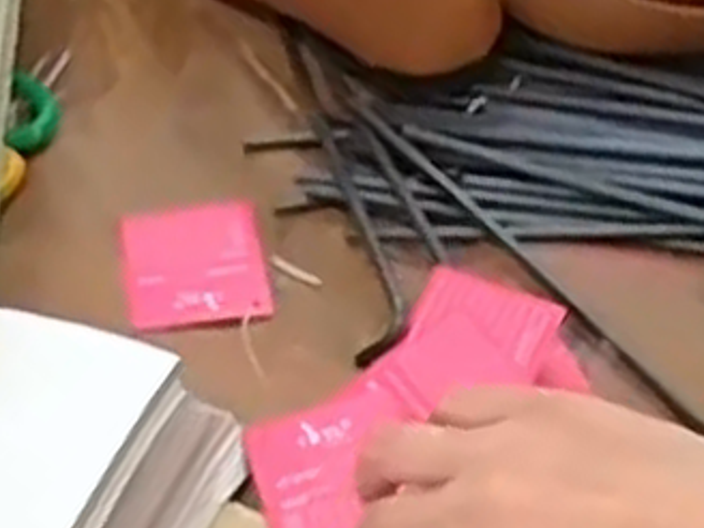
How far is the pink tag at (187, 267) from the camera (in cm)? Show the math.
Opposite edges: (122, 278), (266, 258)
Actual span ≈ 5.9 cm
Span in pixels = √((266 − 122)² + (278 − 258)²) = 145 px
Focal length ≈ 1540 px
Distance = focal length × actual span ÷ span in pixels = 1540 × 5.9 ÷ 145 = 62.7 cm
